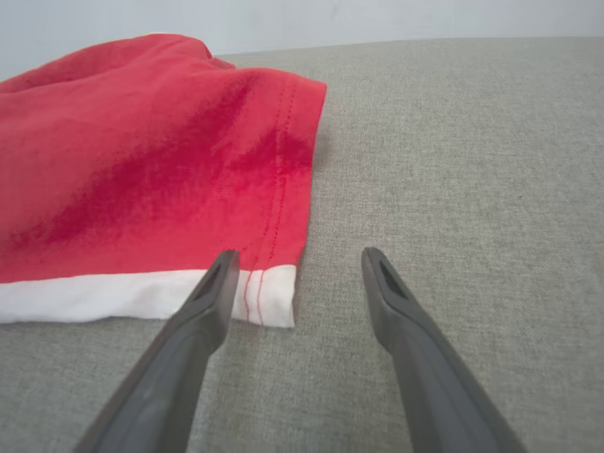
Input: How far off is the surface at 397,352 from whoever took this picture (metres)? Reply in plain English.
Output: The estimated depth of the surface at 397,352 from the camera is 0.078 meters.
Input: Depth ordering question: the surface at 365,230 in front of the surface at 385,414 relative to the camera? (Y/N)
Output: N.
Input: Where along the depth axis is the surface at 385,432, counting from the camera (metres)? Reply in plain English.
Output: The surface at 385,432 sits 0.088 meters from the camera.
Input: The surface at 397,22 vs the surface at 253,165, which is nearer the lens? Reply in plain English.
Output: Depth-wise, of the surface at 397,22 and the surface at 253,165, the nearer is the surface at 253,165.
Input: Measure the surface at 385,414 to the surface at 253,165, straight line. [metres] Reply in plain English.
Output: The real-world distance between the surface at 385,414 and the surface at 253,165 is approximately 0.120 meters.
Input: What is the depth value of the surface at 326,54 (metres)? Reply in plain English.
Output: The z-distance from the camera to the surface at 326,54 is 0.301 meters.
